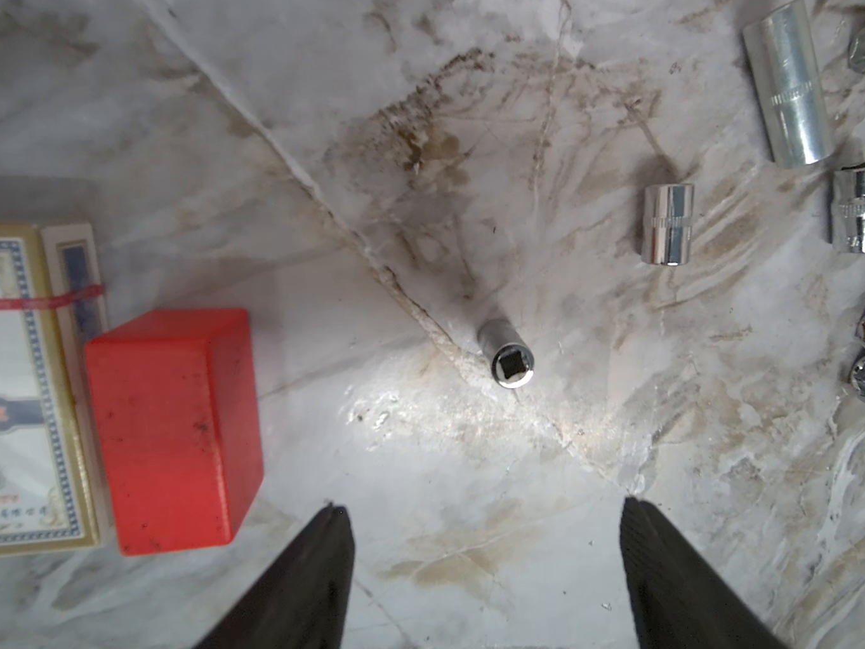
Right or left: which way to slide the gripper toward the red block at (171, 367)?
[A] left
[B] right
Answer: [A] left
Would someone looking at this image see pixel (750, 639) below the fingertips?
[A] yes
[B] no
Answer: [A] yes
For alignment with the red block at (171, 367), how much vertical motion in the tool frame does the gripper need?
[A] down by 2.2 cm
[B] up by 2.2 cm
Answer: [B] up by 2.2 cm
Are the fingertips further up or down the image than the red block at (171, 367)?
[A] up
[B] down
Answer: [B] down
